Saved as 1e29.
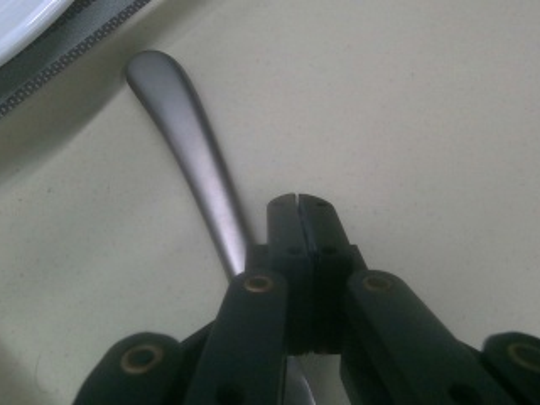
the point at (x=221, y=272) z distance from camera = 11.2cm
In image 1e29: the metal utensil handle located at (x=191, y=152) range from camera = 11.8cm
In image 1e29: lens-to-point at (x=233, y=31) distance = 13.5cm
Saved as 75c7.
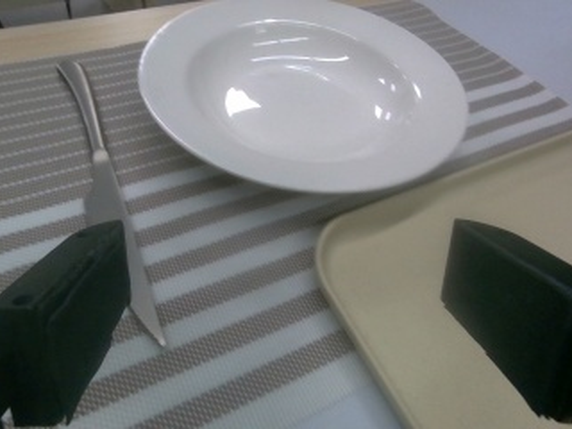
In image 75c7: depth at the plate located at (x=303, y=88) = 29.1cm
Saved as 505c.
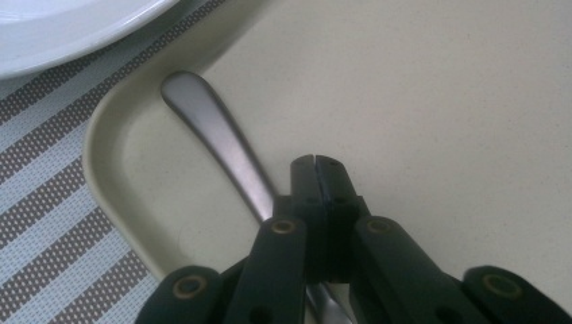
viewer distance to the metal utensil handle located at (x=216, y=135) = 11.9cm
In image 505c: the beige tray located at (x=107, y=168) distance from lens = 11.1cm
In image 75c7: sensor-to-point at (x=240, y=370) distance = 16.8cm
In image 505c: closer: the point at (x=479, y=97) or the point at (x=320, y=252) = The point at (x=320, y=252)
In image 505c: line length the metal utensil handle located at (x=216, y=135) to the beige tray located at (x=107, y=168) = 4.3cm
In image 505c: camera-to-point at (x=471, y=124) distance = 12.4cm
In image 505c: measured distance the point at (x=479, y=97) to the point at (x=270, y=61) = 9.3cm
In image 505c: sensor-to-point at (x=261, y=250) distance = 6.3cm
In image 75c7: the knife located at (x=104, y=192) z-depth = 21.1cm
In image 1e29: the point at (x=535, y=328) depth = 11.5cm
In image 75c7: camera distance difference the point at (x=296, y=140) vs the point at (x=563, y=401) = 18.7cm
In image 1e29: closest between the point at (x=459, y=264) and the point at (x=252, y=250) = The point at (x=252, y=250)
